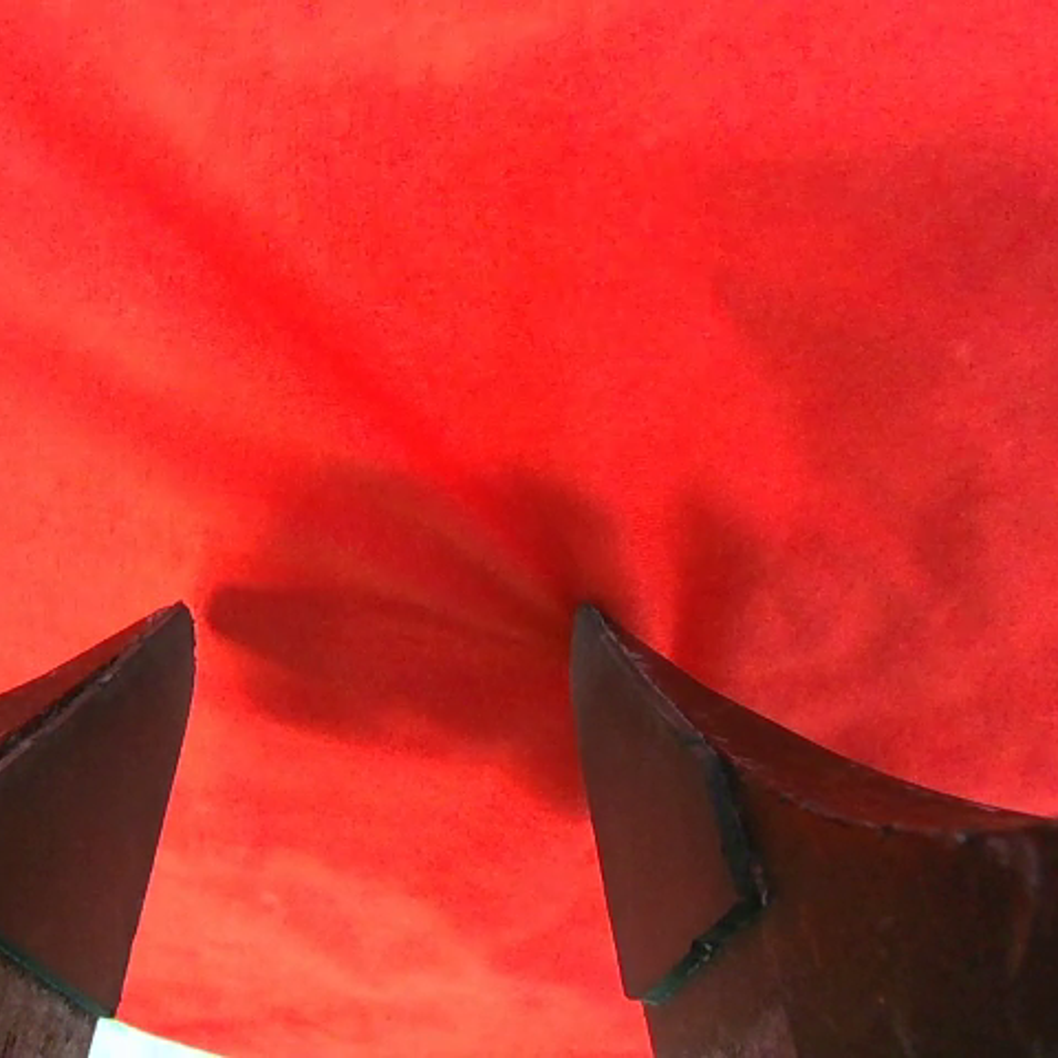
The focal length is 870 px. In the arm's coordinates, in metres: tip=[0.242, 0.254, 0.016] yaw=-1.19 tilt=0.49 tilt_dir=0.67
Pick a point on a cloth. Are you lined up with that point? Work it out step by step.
Cloth: pixel (380, 331)
Going straight down, the gripper lands at: (380, 627)
Offset right in the picture ≈ 0.001 m
Offset up in the picture ≈ 0.051 m
Picture right, in the arm's axes = (cos(yaw), sin(yaw)) = (cos(-1.19), sin(-1.19)) = (0.372, -0.928)
Picture up, in the arm's axes = (-sin(yaw), cos(yaw)) = (0.928, 0.372)
Move = offset right · picture right + offset up · picture up = 0.001 · (0.372, -0.928) + 0.051 · (0.928, 0.372) = (0.048, 0.018) m
Target = tip + move = (0.242, 0.254) + (0.048, 0.018) = (0.290, 0.272) m
Distance to move = √(0.048² + 0.018²) = 0.051 m
Lined up (within 0.02 m)? 0.051 ≥ 0.02, so no
